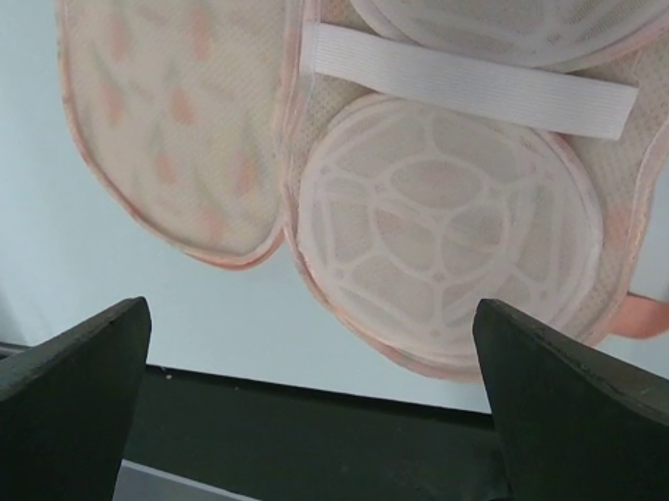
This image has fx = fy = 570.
Relative to the camera, the surface at <510, 194> sits at a depth of 27 cm.
Of the surface at <148, 318> and the surface at <163, 104>, the camera is closer to the surface at <148, 318>.
The opened laundry bag near <172, 78> and the surface at <163, 104> sit about 2 cm from each other.
